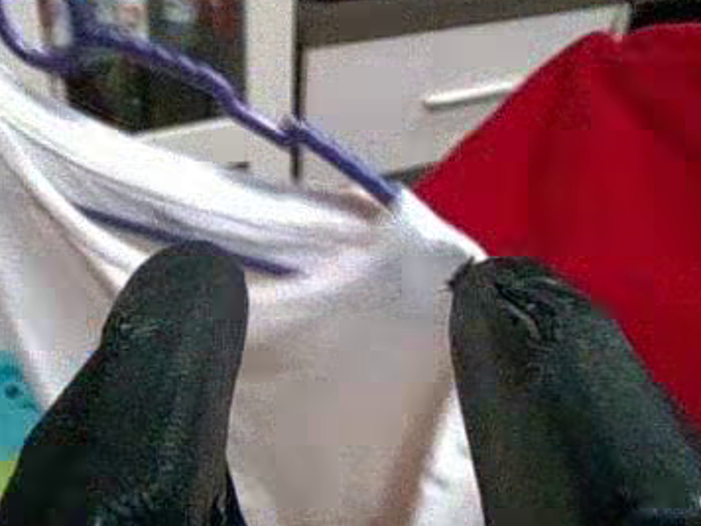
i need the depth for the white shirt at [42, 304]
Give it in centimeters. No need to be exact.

Its depth is about 32 centimeters.

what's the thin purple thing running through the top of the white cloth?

a clothes hanger

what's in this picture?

a gripper with two dark fingers is at a white garment on a purple hanger, with red fabric beside it and drawers behind.

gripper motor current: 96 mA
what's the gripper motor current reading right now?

96 mA

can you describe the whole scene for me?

two black gripper fingers reach in from the bottom toward a piece of white clothing on a hanger. bright red fabric fills the right side, and a bit of teal shows at the left edge. behind it all there's furniture with a pale drawer front and a dark glassy section.

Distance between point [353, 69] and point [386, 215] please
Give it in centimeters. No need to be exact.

approx 81 centimeters

